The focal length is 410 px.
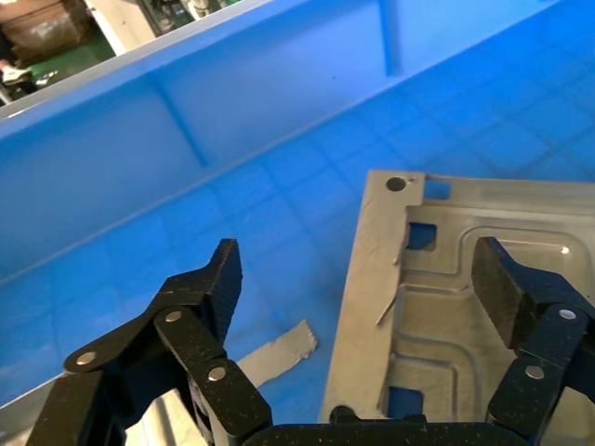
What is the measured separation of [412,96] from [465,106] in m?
0.05

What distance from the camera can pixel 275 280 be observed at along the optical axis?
0.27 meters

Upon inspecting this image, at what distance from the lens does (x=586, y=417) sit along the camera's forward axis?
0.17 m

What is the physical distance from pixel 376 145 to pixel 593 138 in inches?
6.22

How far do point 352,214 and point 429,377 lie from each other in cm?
12.5

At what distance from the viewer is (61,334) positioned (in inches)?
11.17

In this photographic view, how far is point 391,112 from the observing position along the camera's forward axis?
34.7 cm

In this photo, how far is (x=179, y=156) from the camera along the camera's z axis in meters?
0.32

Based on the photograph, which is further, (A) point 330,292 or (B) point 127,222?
(B) point 127,222

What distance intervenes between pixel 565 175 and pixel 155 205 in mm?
310

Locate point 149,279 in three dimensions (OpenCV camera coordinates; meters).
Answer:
(-0.105, 0.040, 0.295)

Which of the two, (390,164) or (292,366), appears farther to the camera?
(390,164)

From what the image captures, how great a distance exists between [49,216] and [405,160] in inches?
10.54

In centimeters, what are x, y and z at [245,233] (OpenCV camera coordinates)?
(-3.7, 0.8, 30.0)

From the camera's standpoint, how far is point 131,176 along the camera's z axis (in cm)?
31.4

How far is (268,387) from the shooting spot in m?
0.22

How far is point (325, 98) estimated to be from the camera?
1.127 feet

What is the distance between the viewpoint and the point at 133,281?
0.30 metres

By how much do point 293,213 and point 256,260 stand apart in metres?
0.05

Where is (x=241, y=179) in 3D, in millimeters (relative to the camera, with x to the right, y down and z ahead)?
(-46, -35, 338)

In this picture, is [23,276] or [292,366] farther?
[23,276]
